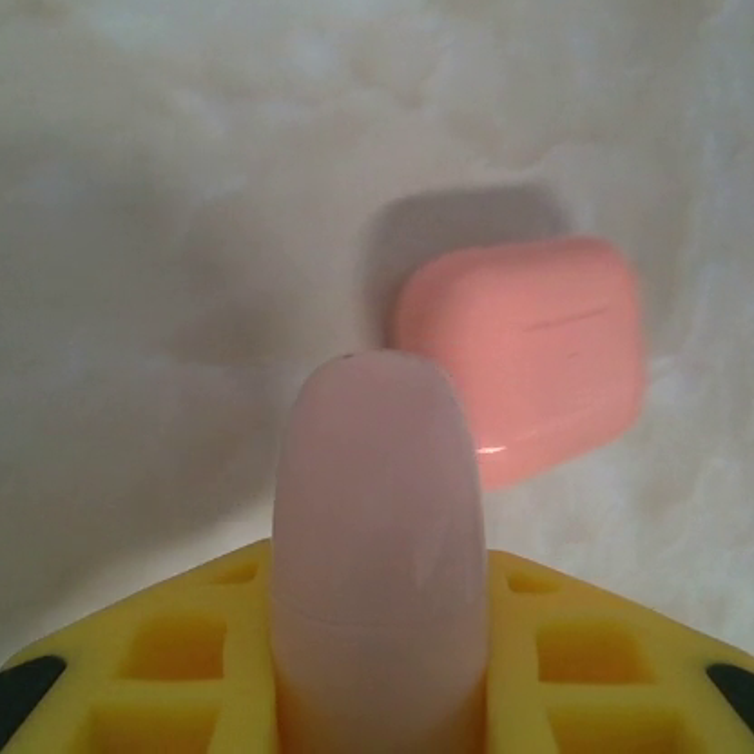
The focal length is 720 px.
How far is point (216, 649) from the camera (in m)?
0.070
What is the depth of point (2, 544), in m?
0.094
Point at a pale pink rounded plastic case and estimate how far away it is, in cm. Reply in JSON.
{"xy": [530, 327], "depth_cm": 12.7}
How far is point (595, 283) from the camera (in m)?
0.139
